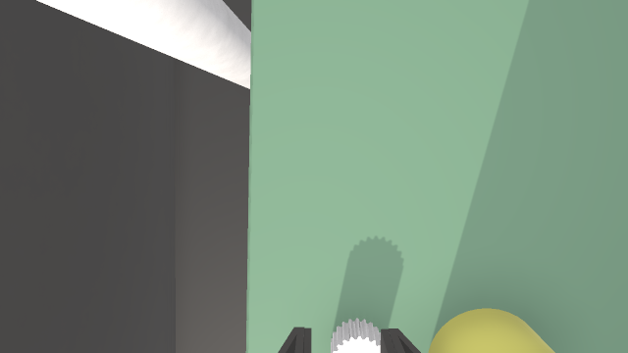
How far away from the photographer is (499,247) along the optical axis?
0.27 meters

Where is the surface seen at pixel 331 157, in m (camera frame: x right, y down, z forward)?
(0.011, -0.012, 0.264)

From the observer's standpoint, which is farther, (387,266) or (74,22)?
(74,22)

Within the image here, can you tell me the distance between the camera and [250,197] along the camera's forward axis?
27.0cm

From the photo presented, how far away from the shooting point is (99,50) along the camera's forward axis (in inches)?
29.45

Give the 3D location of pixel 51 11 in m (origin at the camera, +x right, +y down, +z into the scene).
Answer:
(-0.377, -0.237, 0.618)

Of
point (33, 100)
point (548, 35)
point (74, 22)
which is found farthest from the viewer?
point (74, 22)

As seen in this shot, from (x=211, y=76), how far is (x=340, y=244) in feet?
3.02

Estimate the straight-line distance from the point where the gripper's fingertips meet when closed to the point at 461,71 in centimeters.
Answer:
18.2

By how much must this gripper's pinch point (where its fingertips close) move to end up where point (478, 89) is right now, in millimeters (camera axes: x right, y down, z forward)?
(87, -103, 120)

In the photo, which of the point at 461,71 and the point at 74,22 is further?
the point at 74,22

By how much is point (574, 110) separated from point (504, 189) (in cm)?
6.1

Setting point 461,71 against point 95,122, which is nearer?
point 461,71

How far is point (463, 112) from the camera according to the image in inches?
10.13

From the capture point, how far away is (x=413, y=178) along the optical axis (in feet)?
0.86

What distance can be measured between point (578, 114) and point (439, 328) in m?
0.16

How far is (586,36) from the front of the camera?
0.25 m

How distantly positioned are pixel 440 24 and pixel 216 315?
42.87 inches

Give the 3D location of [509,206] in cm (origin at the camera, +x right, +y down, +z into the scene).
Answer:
(11.9, 1.8, 26.3)

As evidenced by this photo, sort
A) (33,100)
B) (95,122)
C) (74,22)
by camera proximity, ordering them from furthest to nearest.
(95,122) > (74,22) > (33,100)

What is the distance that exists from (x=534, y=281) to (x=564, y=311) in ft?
0.09

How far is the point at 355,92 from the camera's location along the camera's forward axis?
0.26 m

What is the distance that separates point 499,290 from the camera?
0.27 m

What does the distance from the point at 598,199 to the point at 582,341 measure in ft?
0.30

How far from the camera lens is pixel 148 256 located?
3.238ft

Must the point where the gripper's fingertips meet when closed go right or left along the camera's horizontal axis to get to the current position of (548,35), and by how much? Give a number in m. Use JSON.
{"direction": "right", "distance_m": 0.126}
